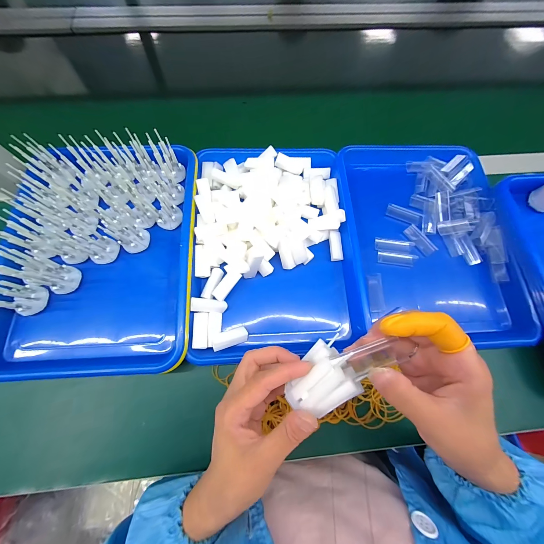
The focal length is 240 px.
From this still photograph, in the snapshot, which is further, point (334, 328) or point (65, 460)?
point (65, 460)

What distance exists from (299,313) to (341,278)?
0.083 m

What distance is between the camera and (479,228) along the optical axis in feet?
1.196

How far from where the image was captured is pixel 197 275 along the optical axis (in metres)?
0.327

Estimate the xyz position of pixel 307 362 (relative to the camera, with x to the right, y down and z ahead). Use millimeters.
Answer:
(29, 76, 196)

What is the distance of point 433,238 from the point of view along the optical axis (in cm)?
36.9

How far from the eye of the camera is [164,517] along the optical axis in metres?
0.206

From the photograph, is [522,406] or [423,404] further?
[522,406]

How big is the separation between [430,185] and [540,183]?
0.159 meters

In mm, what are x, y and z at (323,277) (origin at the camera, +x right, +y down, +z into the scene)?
(78, 8, 358)

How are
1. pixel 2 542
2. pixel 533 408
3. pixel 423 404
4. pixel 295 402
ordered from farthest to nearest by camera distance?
pixel 2 542 > pixel 533 408 > pixel 295 402 > pixel 423 404

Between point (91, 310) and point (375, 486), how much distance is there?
40.5 centimetres

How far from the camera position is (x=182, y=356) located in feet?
0.929

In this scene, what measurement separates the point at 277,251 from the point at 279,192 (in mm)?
96

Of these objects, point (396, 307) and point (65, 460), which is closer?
point (396, 307)

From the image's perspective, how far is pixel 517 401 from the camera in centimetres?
33.1

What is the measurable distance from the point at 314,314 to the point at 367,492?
0.198 meters

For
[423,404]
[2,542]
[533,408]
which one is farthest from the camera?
[2,542]

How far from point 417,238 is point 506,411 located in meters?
0.277

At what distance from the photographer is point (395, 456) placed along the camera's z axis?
296 millimetres

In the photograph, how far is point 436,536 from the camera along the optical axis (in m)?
0.198

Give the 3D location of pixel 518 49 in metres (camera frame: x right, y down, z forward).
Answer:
(1.650, -1.488, 1.573)

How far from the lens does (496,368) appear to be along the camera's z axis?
1.151 ft
